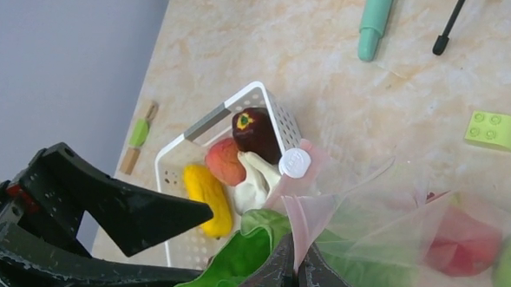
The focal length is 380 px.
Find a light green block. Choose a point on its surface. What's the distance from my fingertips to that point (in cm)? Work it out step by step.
Where the fingertips would meet: at (297, 240), depth ≈ 14.9 cm
Light green block: at (494, 128), depth ≈ 37.6 cm
Forward = object depth - fingertip depth = 37.6 - 14.9 = 22.7 cm
Right of the fingertips ≈ 19.3 cm
Down from the fingertips ≈ -8.0 cm
Straight-line distance = √(forward² + right² + down²) = √(22.7² + 19.3² + (-8.0)²) = 30.9 cm
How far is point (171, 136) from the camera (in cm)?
68.3
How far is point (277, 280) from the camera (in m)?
0.095
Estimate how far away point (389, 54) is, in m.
0.484
